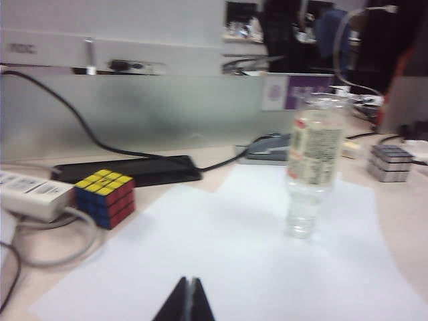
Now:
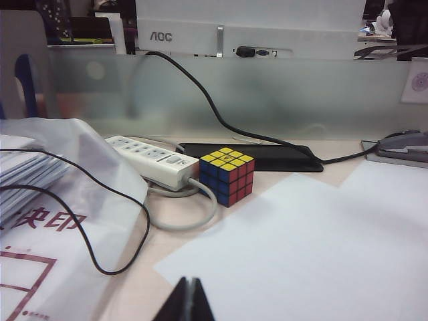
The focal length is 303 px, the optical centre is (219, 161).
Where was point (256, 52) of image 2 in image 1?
[130, 66]
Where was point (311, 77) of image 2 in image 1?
[184, 92]
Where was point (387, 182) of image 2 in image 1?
[254, 181]
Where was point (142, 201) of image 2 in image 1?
[9, 241]
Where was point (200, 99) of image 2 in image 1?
[71, 118]
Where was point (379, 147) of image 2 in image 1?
[248, 151]
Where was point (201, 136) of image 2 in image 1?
[80, 155]
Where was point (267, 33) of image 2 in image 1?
[139, 47]
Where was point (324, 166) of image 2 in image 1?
[203, 173]
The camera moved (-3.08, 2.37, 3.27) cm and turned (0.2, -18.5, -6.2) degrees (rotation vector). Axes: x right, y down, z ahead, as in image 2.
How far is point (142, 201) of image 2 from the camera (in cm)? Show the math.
Same point in image 1: (9, 241)
Lens distortion: small
Corrected for the turn = (9, 241) rotated by (-0.2, 18.5, 6.2) degrees = (125, 215)
Shift in x = 125 − 142 = -17 px
Pixels from centre = 125 − 219 = -94 px
Depth = (focal length × move right − pixels from centre × move ahead) ÷ shift = (303 × (-3.08) − (-94) × 3.27) ÷ (-17) = (-933.24 − (-307.38)) ÷ (-17) = -625.86 ÷ (-17) = 36.8 cm
